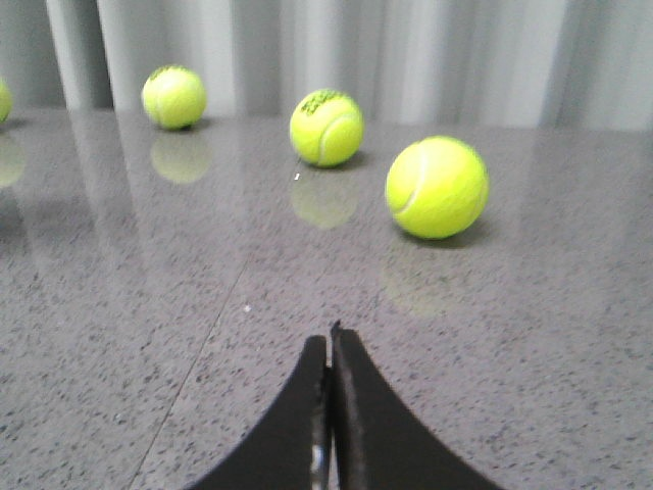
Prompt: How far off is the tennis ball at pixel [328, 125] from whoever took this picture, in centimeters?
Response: 43.3 cm.

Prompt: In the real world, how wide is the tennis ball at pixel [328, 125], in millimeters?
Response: 68 mm.

